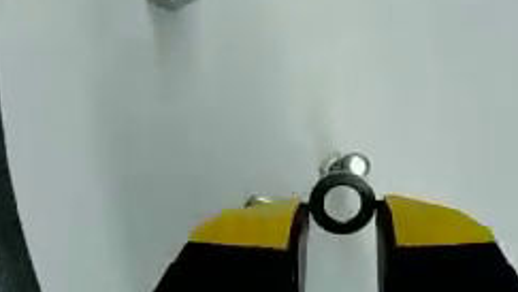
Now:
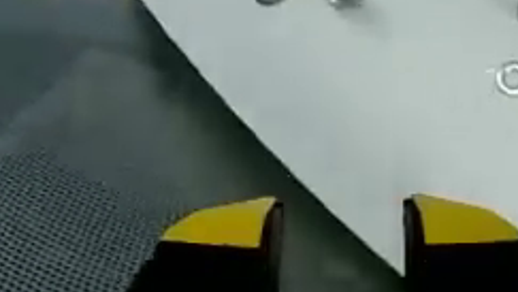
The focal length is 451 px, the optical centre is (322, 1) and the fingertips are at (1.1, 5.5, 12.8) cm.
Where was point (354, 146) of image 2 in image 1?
[64, 155]
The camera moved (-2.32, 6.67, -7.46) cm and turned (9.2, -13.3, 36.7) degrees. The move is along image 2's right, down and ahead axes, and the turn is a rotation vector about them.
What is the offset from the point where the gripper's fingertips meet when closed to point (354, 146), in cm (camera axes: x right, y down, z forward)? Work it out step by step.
Match in image 1: (64, 155)
Lens distortion: too large to triangulate
Estimated depth ~ 25.9 cm
Right of the camera ~ 1.9 cm
Down from the camera ~ 8.7 cm
From the fingertips = (right, down, depth) - fingertips = (1.9, 8.7, 25.9) - (1.1, 5.5, 12.8) = (0.8, 3.2, 13.1) cm
Would the fingertips close on that exact spot? no
